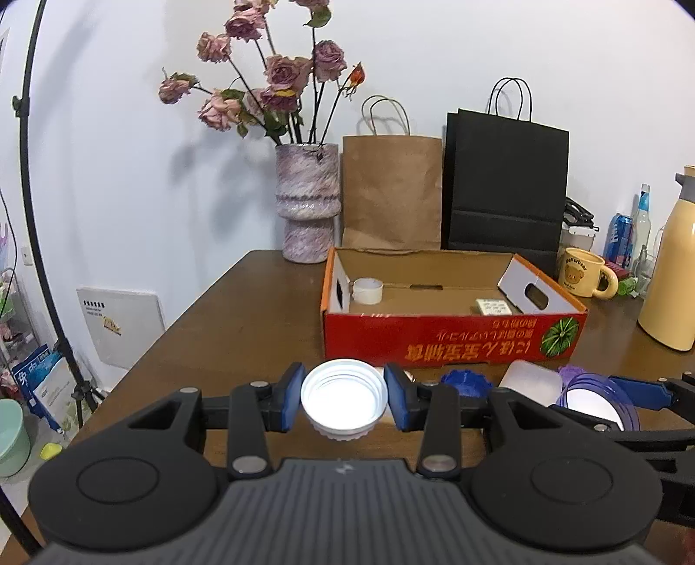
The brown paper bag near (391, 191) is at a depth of 63.2 centimetres.
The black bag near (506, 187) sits 55.9 centimetres from the camera.
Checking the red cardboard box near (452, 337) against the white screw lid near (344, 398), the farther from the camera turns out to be the red cardboard box.
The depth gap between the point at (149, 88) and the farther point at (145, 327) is 29.6 centimetres.
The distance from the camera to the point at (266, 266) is 64.8 centimetres.
